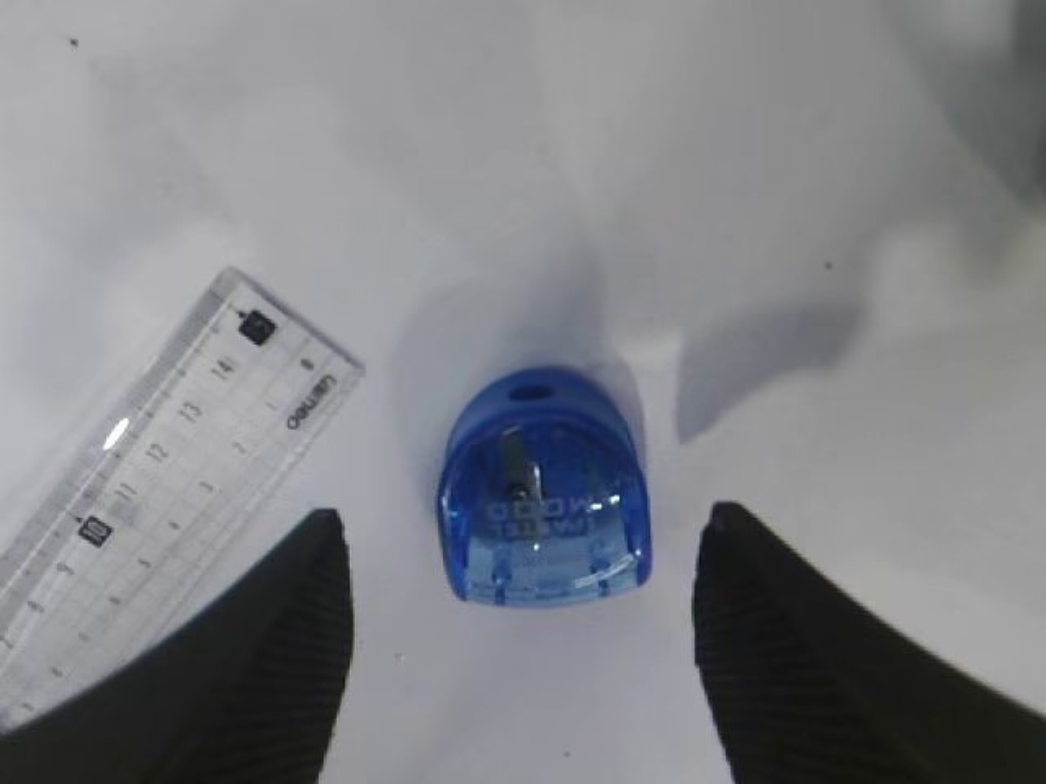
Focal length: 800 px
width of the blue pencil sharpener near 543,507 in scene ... 3 cm
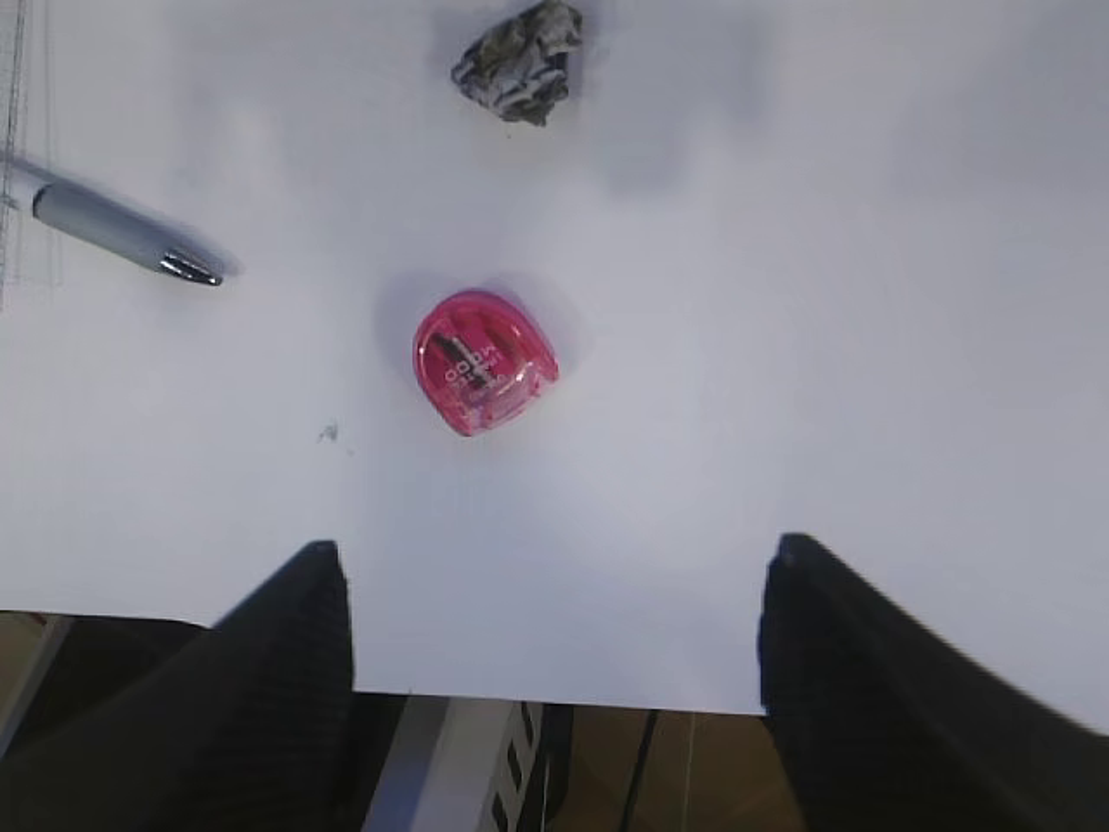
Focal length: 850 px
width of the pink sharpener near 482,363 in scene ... 4 cm
